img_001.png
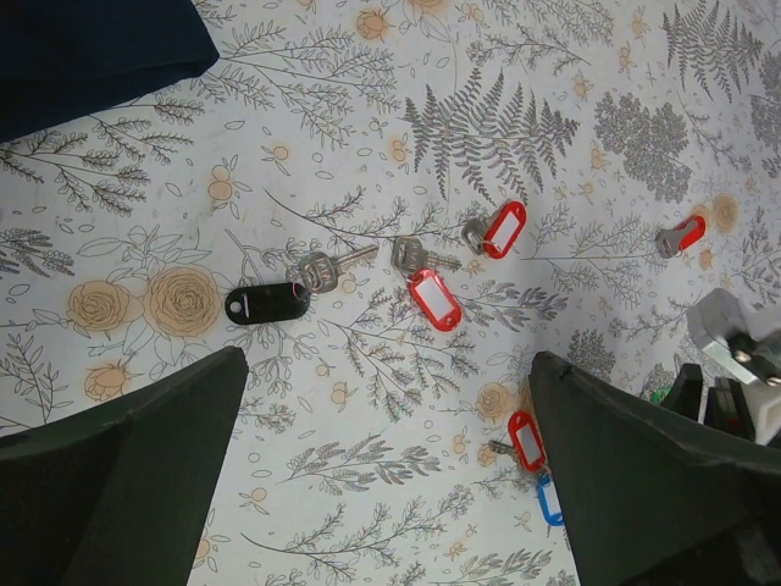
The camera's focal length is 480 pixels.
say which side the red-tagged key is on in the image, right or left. right
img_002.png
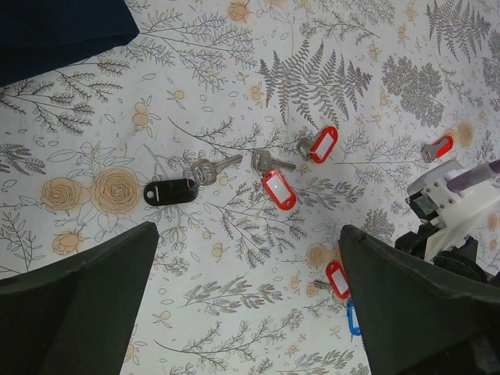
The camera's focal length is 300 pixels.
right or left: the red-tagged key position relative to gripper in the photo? right
